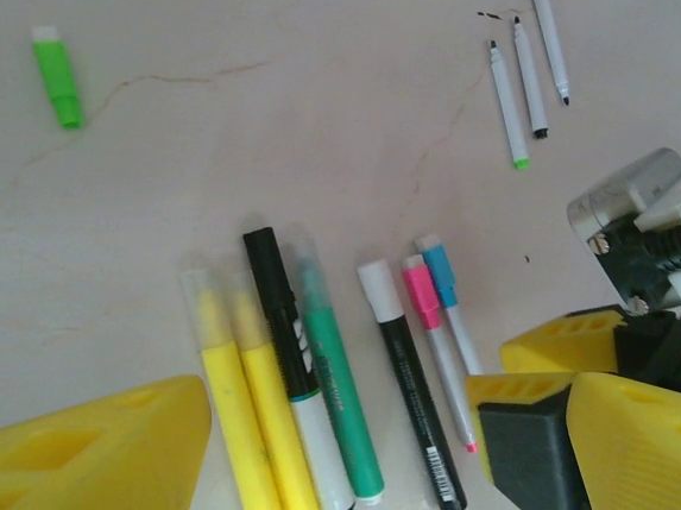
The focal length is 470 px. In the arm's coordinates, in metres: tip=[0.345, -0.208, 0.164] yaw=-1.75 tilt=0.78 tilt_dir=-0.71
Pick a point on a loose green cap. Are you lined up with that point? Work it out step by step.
Loose green cap: at (58, 82)
Spot straight below the gripper: (256, 356)
Gap right in the picture ≈ -0.088 m
Gap up in the picture ≈ 0.114 m
Picture right, in the arm's axes = (cos(yaw), sin(yaw)) = (cos(-1.75), sin(-1.75)) = (-0.178, -0.984)
Picture up, in the arm's axes = (-sin(yaw), cos(yaw)) = (0.984, -0.178)
Move = gap right · picture right + gap up · picture up = -0.088 · (-0.178, -0.984) + 0.114 · (0.984, -0.178) = (0.128, 0.066) m
Target = tip + move = (0.345, -0.208) + (0.128, 0.066) = (0.473, -0.142) m
Length of the move = √(0.128² + 0.066²) = 0.144 m
Lined up (within 0.02 m)? 0.144 ≥ 0.02, so no
